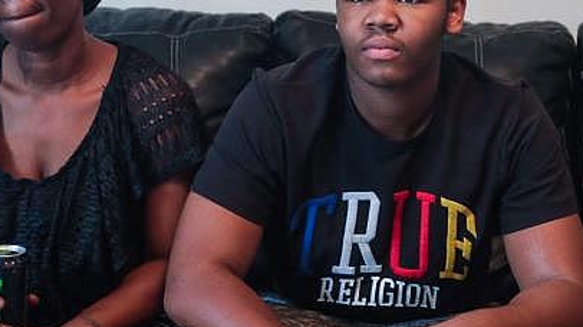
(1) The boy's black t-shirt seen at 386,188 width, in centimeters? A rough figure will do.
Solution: roughly 58 cm
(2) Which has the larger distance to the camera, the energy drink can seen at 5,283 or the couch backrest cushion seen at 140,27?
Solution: the couch backrest cushion
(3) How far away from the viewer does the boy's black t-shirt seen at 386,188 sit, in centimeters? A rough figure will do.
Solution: roughly 209 cm
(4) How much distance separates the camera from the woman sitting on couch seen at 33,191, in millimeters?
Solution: roughly 2172 mm
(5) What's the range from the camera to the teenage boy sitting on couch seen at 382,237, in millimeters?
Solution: roughly 2087 mm
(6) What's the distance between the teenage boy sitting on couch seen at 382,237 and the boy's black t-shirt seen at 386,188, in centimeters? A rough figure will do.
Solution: roughly 7 cm
